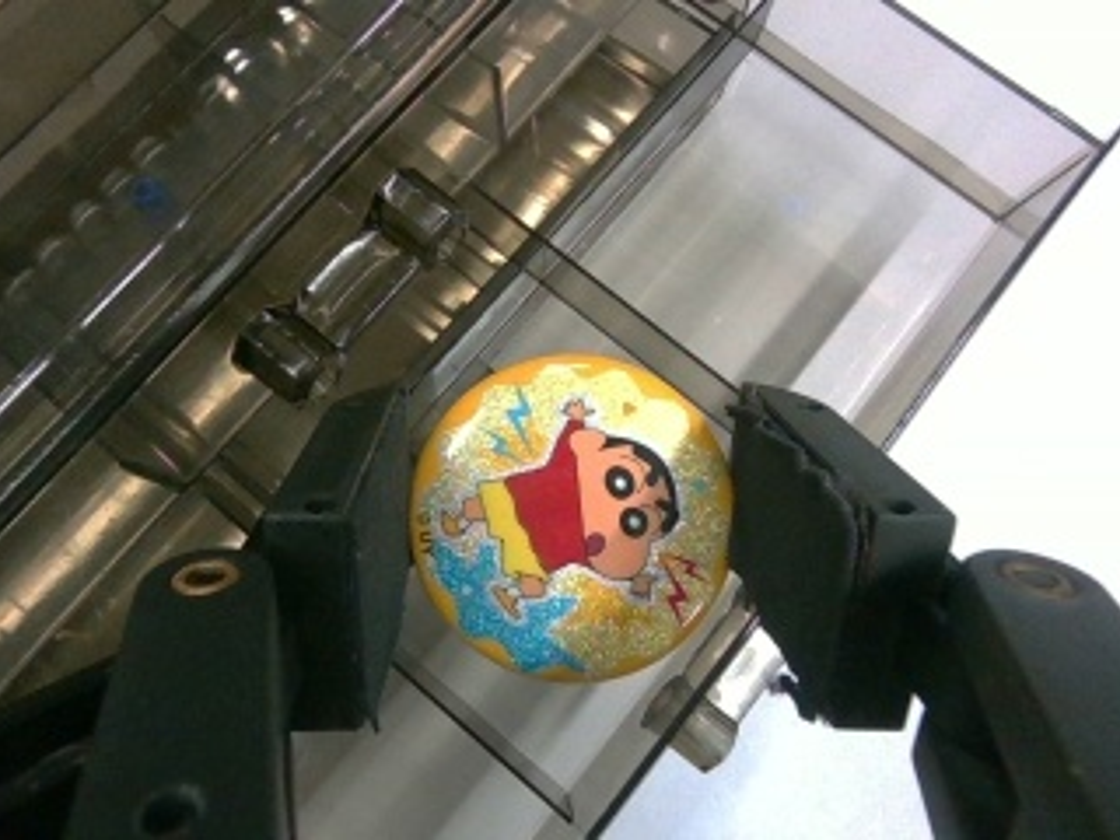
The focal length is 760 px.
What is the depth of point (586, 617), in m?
0.086
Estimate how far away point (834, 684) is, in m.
0.074
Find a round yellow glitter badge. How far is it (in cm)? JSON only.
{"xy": [568, 481], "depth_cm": 8.9}
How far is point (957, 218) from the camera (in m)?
0.192
